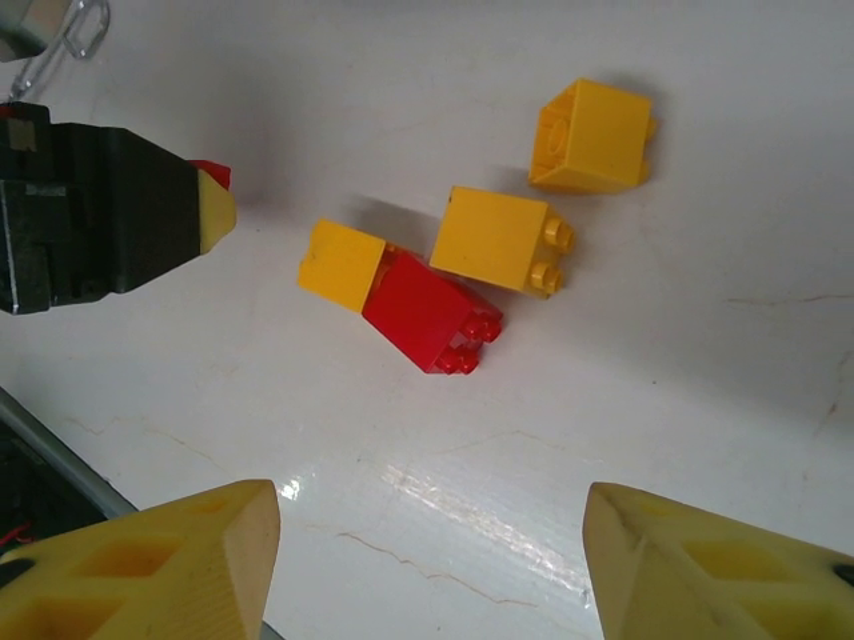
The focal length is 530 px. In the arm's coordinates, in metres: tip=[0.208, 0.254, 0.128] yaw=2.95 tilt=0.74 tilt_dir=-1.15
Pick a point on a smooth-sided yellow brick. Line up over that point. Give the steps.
Smooth-sided yellow brick: at (505, 240)
Going straight down, the gripper lands at: (576, 442)
Error right in the picture ≈ -0.015 m
Error up in the picture ≈ 0.071 m
Picture right, in the arm's axes = (cos(yaw), sin(yaw)) = (cos(2.95), sin(2.95)) = (-0.982, 0.190)
Picture up, in the arm's axes = (-sin(yaw), cos(yaw)) = (-0.190, -0.982)
Move = error right × picture right + error up × picture up = -0.015 × (-0.982, 0.190) + 0.071 × (-0.190, -0.982) = (0.001, -0.073) m
New position = tip + move = (0.208, 0.254) + (0.001, -0.073) = (0.209, 0.181) m
Length of the move = √(0.001² + (-0.073)²) = 0.073 m
Lined up already (within 0.02 m)? 0.073 ≥ 0.02, so no
